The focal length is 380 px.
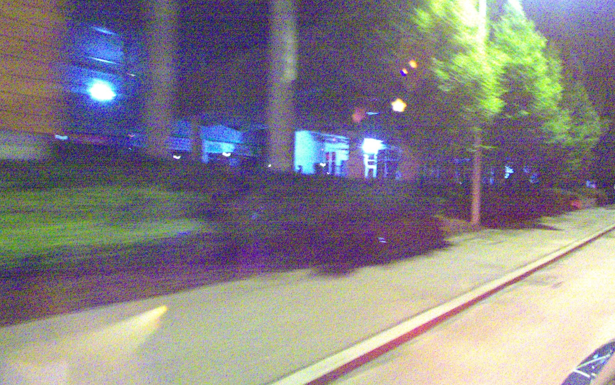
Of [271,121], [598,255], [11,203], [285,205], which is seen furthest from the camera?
[271,121]

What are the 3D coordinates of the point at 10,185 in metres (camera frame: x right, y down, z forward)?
(-4.46, -0.10, 5.38)

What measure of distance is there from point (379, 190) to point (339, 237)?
3.32 m

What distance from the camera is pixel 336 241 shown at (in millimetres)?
7458

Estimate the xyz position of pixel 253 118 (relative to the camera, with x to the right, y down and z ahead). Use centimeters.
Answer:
(-424, -556, 2900)

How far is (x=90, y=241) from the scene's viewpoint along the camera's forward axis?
4.34m

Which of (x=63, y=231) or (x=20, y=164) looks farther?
(x=20, y=164)

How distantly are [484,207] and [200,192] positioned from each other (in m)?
10.7

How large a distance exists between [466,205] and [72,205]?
1178 centimetres

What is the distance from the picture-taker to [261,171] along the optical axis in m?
10.0

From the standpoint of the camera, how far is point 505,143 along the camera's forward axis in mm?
12303

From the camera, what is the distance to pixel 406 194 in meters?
11.1

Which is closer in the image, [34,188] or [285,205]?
[34,188]

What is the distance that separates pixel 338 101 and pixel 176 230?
5.97 meters

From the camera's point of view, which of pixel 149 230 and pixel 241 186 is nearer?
pixel 149 230

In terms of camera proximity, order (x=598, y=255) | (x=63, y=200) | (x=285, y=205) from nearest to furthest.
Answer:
(x=63, y=200), (x=285, y=205), (x=598, y=255)

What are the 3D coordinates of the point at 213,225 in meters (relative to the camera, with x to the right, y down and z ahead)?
(-1.64, 0.55, 6.51)

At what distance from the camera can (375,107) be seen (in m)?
8.73

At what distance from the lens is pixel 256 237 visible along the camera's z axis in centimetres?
611

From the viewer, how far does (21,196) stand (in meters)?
5.23

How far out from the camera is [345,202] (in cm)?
836

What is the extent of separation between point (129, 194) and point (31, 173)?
57.3 inches

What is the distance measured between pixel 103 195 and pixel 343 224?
473 centimetres
